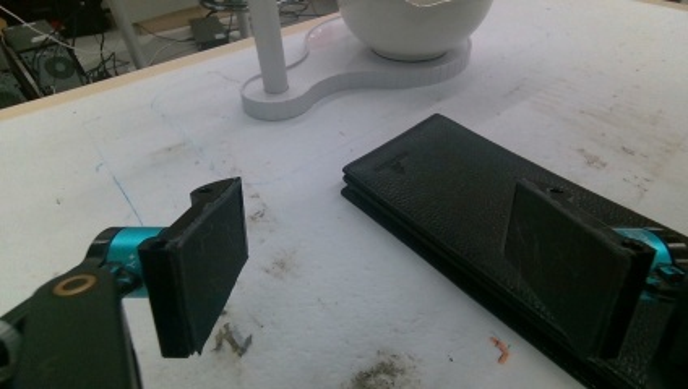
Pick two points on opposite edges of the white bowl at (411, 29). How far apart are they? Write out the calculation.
True span ≈ 10.5 cm
Edge pixels: (351, 30), (474, 30)
Apparent span = 474 - 351 = 123 px
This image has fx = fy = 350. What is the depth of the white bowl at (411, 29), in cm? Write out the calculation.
Depth = focal length · true span / apparent span = 350 · 10.5 / 123 = 29.9 cm
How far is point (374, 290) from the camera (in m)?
0.17
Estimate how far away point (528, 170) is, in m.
0.21
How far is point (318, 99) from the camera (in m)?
0.30
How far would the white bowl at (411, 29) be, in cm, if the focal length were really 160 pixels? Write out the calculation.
Depth = focal length · true span / apparent span = 160 · 10.5 / 123 = 13.7 cm
